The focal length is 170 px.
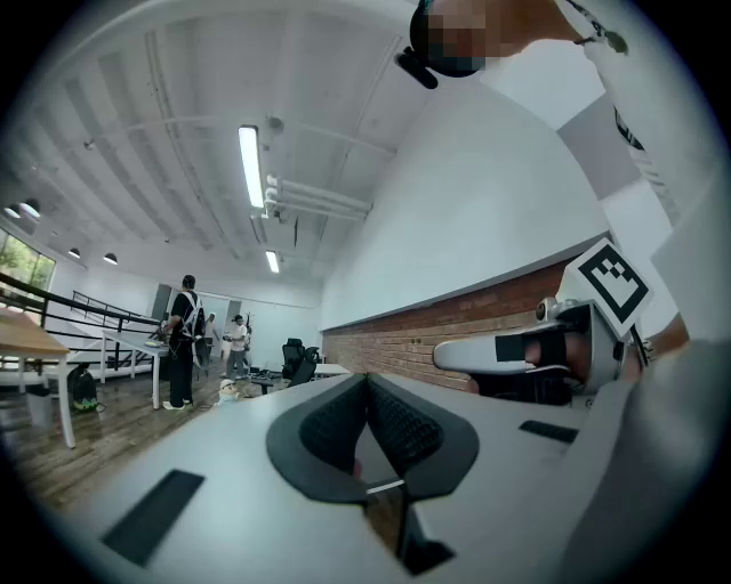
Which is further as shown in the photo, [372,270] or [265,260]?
[265,260]

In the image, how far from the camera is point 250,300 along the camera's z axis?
4.697 meters

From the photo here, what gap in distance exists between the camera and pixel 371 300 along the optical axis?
175.5 cm

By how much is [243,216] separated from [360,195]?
250.9 cm

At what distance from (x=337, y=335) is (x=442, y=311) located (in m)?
2.668

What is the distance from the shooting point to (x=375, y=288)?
171.9cm

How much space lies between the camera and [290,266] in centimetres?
507.7

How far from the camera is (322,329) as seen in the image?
14.284 ft

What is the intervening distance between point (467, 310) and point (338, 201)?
1974 mm

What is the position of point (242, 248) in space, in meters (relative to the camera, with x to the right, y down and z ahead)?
(-3.462, -1.202, 4.246)

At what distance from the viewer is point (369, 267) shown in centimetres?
195.8

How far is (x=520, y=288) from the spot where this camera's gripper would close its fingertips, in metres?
0.838

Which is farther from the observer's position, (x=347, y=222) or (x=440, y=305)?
(x=347, y=222)

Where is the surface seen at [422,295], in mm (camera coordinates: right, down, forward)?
(362, 37, 1054)

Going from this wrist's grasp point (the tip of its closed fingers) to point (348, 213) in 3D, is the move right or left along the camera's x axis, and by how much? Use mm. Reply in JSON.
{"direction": "left", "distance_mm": 220}

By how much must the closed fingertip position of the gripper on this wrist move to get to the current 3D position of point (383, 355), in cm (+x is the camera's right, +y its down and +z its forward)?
(17.3, 58.0, 149.4)

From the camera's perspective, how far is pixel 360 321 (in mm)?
2050

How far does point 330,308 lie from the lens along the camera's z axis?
3654mm

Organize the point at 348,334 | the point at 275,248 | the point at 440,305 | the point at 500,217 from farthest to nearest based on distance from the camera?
the point at 275,248
the point at 348,334
the point at 440,305
the point at 500,217

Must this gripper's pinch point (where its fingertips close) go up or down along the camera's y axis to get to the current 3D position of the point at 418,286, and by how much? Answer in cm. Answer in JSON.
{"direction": "up", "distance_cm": 7.5}

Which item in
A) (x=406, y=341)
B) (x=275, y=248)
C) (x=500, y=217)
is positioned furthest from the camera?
(x=275, y=248)

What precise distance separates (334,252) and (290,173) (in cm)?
209.9

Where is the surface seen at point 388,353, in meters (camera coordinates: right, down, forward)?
(0.224, 0.579, 1.518)

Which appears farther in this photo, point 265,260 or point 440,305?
point 265,260

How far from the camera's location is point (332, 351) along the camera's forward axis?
11.574 ft

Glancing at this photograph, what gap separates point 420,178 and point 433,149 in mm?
257

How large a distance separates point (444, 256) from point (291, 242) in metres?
2.845
